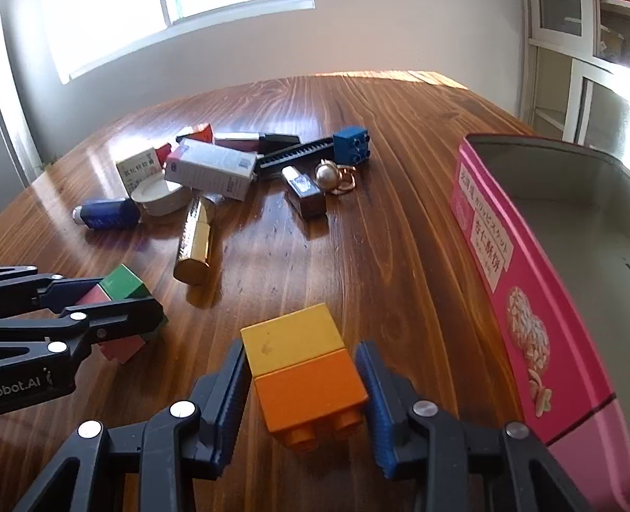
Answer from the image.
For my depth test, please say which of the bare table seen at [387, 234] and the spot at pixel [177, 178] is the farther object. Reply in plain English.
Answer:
Comparing the bare table seen at [387, 234] with the spot at pixel [177, 178], the object at greater depth is the spot at pixel [177, 178].
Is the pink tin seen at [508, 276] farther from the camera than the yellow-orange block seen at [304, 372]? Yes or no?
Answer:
yes
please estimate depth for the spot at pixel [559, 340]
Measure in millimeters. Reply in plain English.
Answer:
Seen from the camera, the spot at pixel [559, 340] lies at a depth of 90 mm.
